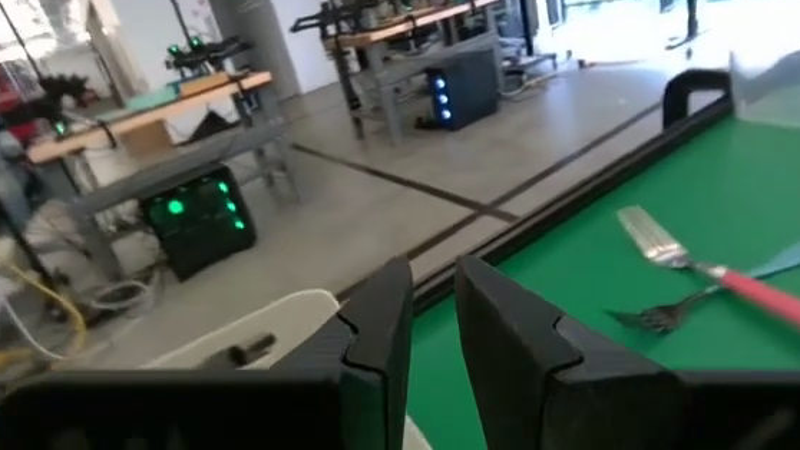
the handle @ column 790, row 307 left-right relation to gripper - right
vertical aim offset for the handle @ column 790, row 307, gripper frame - down 9.9 cm
